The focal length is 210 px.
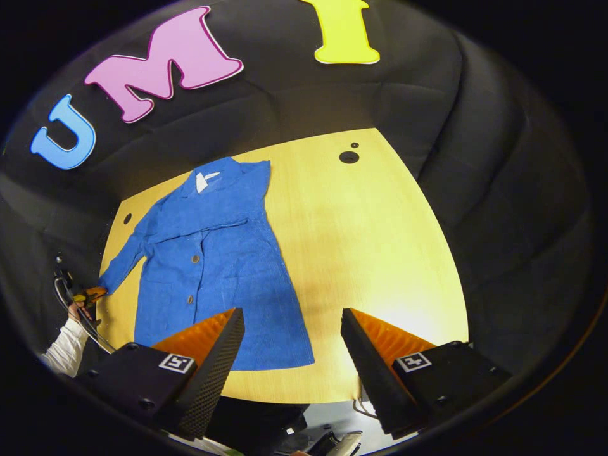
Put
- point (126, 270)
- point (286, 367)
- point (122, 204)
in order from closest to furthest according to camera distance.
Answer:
point (286, 367), point (126, 270), point (122, 204)

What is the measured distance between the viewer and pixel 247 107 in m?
0.443

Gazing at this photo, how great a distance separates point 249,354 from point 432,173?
3.082 ft

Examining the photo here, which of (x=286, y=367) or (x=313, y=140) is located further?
(x=313, y=140)

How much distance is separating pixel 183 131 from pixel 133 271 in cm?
50.2

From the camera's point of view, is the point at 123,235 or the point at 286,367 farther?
the point at 123,235

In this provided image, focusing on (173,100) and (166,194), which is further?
(166,194)

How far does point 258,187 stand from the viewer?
1.677 ft

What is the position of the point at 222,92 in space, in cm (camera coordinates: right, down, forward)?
(-18.9, -38.8, 36.9)

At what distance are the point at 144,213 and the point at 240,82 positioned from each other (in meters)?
0.587

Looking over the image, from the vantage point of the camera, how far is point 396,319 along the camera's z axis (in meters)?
0.289

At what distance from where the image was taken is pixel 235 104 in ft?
1.373

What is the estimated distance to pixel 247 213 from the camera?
475 millimetres

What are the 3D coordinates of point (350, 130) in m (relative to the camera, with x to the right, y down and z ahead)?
(0.157, -0.352, 0.572)

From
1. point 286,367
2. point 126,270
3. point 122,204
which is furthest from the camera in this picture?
point 122,204

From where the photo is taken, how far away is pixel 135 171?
20.45 inches

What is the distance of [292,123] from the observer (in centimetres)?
52.4

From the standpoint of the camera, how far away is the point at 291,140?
0.581 m

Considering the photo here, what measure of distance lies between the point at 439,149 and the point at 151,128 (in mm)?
1002

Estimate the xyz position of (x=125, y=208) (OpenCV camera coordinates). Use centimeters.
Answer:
(-74.8, -10.1, 60.5)

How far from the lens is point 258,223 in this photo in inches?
17.84

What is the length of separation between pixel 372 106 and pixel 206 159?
56.2 cm

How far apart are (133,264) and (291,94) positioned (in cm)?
72.5
